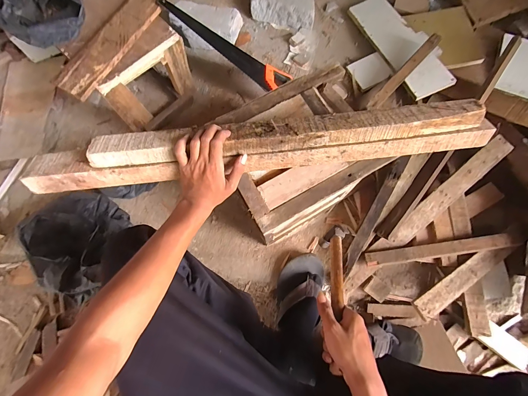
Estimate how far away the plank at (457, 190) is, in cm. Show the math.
Edges: (392, 243), (506, 140)
True size ≈ 38.7 cm
Apparent size = √((506 − 392)² + (243 − 140)²) = 154 px
Focal length ≈ 280 px
Distance from the camera = focal length × true size / apparent size = 280 × 38.7 / 154 = 70.4 cm
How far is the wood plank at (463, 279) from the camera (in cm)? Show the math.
Edges: (421, 317), (510, 247)
True size ≈ 26.4 cm
Apparent size = √((510 − 421)² + (317 − 247)²) = 113 px
Distance from the camera = focal length × true size / apparent size = 280 × 26.4 / 113 = 65.4 cm
